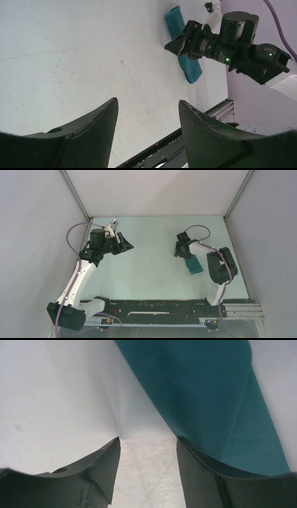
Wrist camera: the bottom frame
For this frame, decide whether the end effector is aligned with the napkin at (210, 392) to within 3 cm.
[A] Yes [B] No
[B]
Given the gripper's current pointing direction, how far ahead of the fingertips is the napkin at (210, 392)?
1.8 cm
